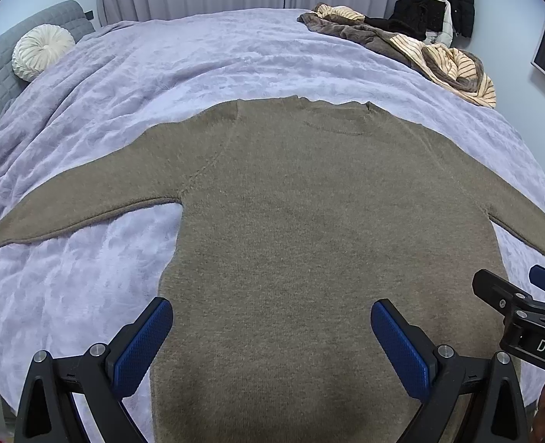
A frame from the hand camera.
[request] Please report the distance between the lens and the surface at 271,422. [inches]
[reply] Maybe 5.3 in.
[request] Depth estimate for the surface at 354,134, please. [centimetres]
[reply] The depth is 33.2 cm.
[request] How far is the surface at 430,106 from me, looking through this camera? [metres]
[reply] I'd say 0.383 m.
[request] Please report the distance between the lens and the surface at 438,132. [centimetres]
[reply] I'd say 35.9 cm.
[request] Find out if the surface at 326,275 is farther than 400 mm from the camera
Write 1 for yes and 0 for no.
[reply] 0
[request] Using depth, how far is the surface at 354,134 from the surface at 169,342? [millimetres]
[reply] 356 mm or so.
